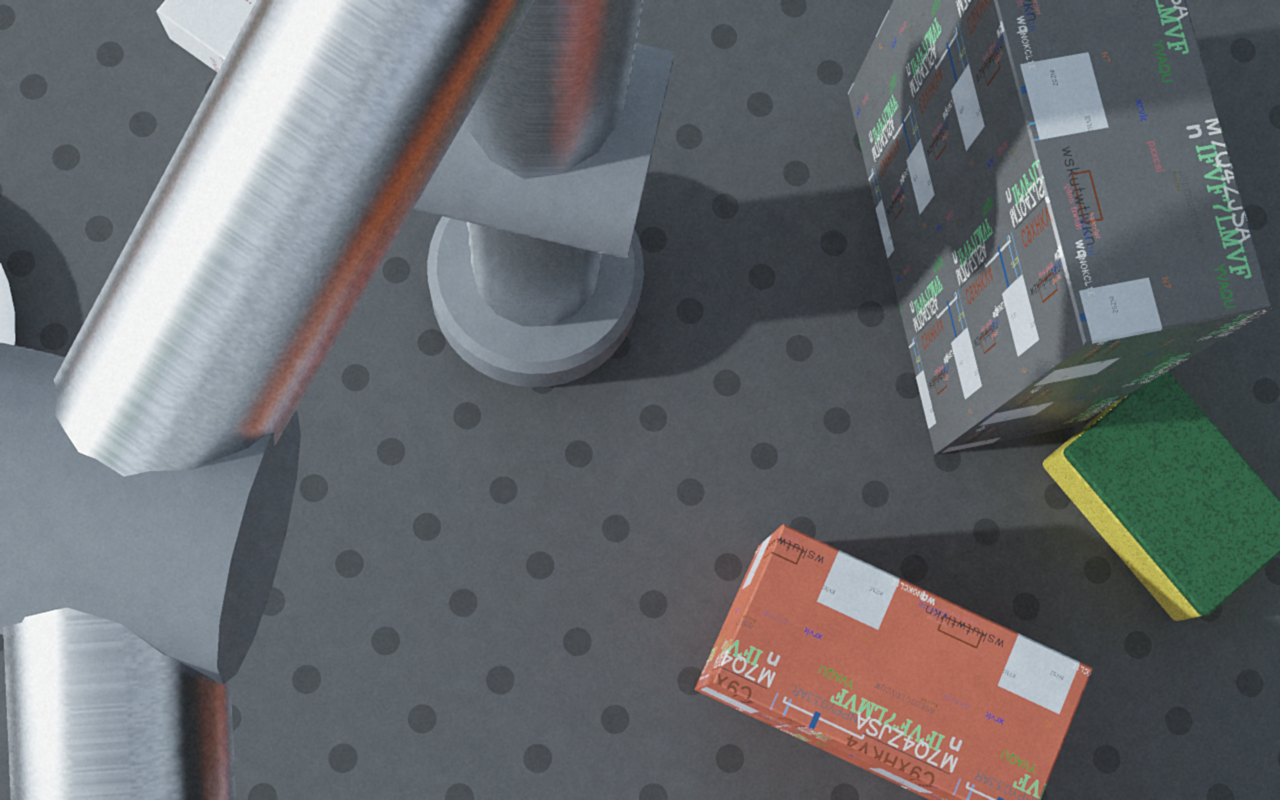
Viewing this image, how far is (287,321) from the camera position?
1.278ft

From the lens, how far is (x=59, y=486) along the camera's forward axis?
395 millimetres

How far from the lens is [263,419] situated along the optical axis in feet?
1.320

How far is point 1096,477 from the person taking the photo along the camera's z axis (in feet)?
2.377

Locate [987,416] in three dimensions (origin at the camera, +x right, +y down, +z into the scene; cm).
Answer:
(13.1, 0.6, 67.4)

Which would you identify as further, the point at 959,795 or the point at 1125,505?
the point at 1125,505

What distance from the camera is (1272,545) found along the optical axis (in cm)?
72.4

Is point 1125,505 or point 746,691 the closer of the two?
point 746,691

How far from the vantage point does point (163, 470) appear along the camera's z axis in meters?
0.398

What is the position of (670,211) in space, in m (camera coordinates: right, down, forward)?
(0.013, -0.081, 0.772)

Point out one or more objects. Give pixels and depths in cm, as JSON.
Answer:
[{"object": "sponge", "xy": [1171, 497], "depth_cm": 72.5}]

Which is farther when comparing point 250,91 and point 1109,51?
point 1109,51

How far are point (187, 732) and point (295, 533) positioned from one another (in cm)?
32.7

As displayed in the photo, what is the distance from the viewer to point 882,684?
66.4 cm

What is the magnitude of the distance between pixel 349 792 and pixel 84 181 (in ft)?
0.918

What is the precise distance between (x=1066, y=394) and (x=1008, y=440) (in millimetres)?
104

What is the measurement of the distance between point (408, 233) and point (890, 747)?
0.966 feet

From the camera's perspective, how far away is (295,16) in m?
0.369
